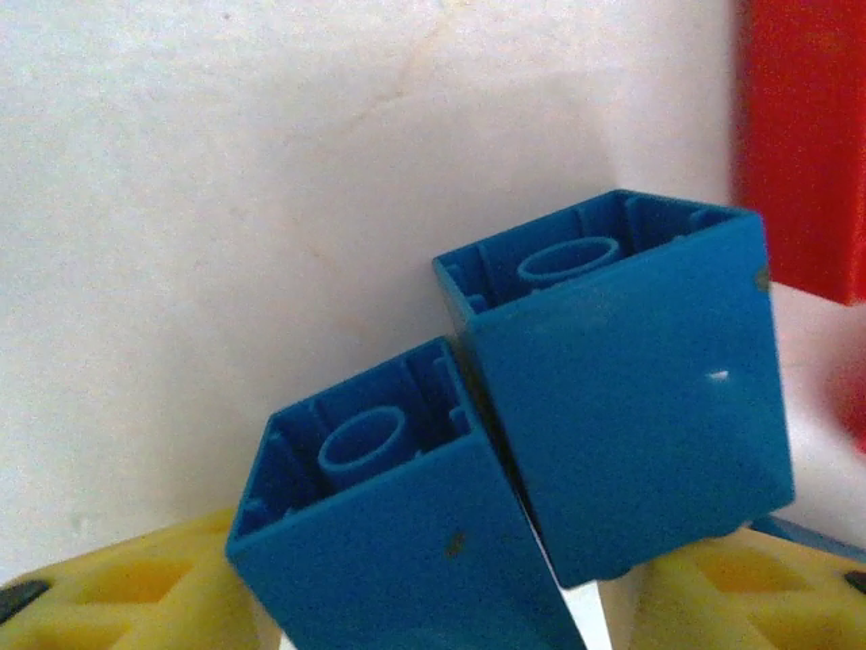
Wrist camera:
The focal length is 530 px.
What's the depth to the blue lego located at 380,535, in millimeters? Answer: 57
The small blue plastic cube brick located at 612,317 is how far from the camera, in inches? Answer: 2.1
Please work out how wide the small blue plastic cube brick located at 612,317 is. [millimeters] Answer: 31
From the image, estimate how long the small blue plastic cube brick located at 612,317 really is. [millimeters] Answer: 46
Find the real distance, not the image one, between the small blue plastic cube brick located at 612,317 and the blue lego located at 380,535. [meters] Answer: 0.034
